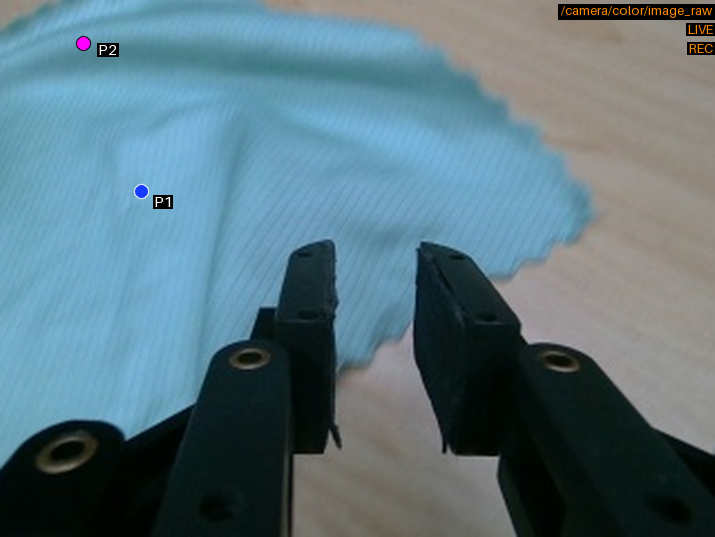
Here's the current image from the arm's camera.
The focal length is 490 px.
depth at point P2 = 21.6 cm.
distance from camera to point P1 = 17.4 cm.
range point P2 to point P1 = 9.8 cm.
